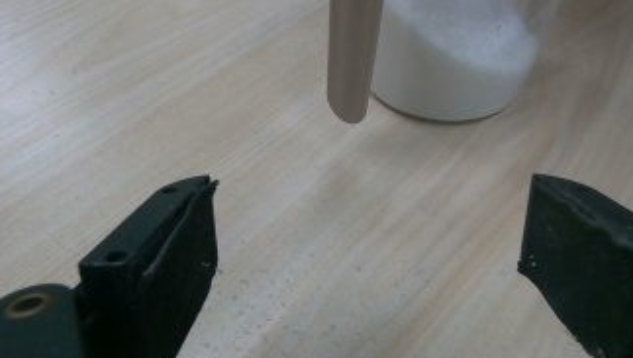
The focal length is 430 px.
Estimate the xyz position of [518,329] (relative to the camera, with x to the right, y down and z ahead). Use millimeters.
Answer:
(65, 49, 134)

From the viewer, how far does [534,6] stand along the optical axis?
0.145m

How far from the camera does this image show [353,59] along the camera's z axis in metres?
0.130

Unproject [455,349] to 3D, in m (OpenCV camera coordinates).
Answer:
(0.043, 0.053, 0.131)

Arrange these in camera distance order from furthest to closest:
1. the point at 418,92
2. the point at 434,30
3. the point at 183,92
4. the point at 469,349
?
1. the point at 183,92
2. the point at 418,92
3. the point at 434,30
4. the point at 469,349

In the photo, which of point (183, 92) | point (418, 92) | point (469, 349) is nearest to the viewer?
point (469, 349)

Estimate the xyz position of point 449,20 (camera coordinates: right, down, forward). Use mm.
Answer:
(48, -57, 148)

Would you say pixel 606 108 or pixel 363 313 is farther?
pixel 606 108

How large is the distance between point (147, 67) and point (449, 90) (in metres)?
0.142

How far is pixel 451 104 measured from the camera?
17.8cm

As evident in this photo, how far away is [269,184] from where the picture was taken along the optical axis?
0.167 metres

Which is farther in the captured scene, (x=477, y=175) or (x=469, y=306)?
(x=477, y=175)

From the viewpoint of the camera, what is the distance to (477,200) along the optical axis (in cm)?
16.3

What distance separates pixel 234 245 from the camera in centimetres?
15.2

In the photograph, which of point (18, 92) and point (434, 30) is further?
point (18, 92)

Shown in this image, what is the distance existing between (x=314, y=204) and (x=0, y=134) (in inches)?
5.29

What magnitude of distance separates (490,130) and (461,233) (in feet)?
0.187

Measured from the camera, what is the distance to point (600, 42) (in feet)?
0.734

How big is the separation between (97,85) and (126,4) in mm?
66

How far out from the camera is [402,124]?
0.186 m

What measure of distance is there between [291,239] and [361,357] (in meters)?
0.046

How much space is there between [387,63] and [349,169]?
47 millimetres

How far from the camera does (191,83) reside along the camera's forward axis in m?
0.201
